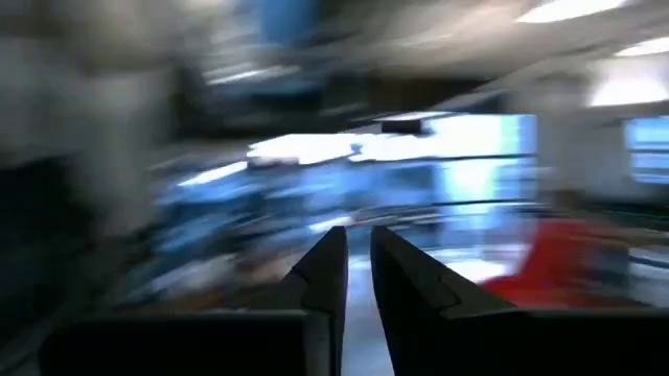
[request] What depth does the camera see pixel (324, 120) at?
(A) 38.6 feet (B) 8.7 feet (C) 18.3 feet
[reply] B
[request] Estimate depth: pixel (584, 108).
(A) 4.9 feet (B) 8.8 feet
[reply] B
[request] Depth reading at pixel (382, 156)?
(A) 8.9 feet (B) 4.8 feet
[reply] A
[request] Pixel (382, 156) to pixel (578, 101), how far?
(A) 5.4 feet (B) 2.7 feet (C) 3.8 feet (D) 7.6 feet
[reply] A
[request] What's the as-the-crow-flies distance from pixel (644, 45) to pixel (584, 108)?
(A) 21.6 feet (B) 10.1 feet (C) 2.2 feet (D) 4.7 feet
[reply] C
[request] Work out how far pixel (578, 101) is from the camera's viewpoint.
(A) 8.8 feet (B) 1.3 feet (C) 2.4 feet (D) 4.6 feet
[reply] A
